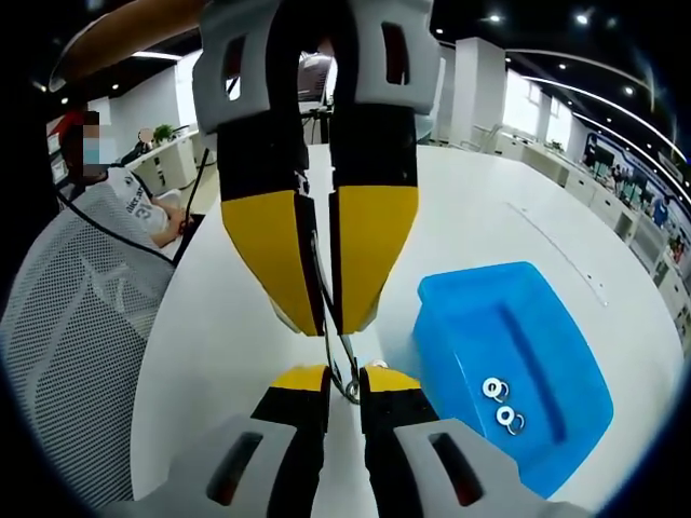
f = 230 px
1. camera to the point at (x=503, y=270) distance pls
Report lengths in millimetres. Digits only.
154
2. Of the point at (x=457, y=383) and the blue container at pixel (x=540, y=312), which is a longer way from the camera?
blue container at pixel (x=540, y=312)
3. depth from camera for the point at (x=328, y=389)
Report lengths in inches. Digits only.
3.5
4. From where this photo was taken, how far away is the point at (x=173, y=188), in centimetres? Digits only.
257.5
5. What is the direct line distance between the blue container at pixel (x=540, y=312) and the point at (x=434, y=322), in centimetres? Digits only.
11.3
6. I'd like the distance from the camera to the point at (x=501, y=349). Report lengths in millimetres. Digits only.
151
